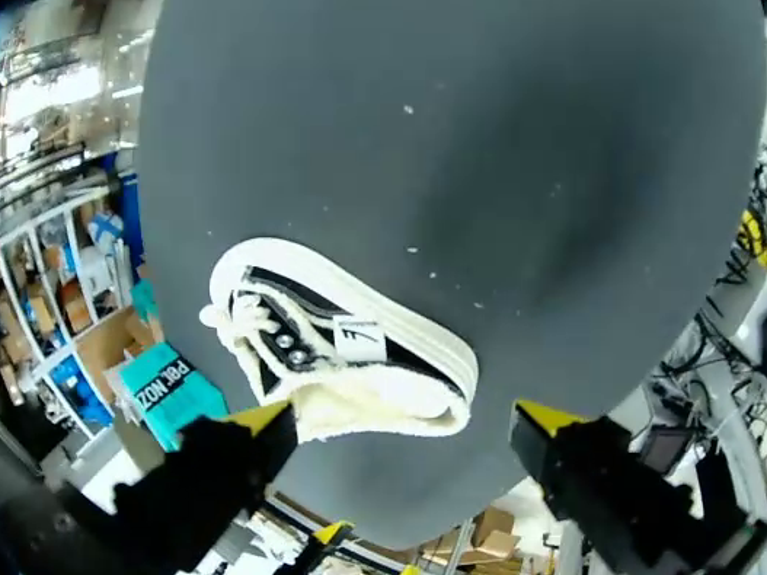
Operator: Horizontally in the photo, is the path from the shoe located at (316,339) to the shoebox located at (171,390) to the right or to the left?
Robot: Left.
Operator: Which side is the white label on compared to the shoebox in the image, right or left?
Robot: Right.
Operator: Is the measured width of the white label above 10 millimetres? True or false?
Robot: True.
Operator: The shoe doesn't move, so does the shoebox have to travel farther from the camera or closer to the camera to get to it?
Robot: Closer.
Operator: Thinking about the white label, would the shoebox need to go farther away from the camera or closer to the camera to end up in the same spot?
Robot: Closer.
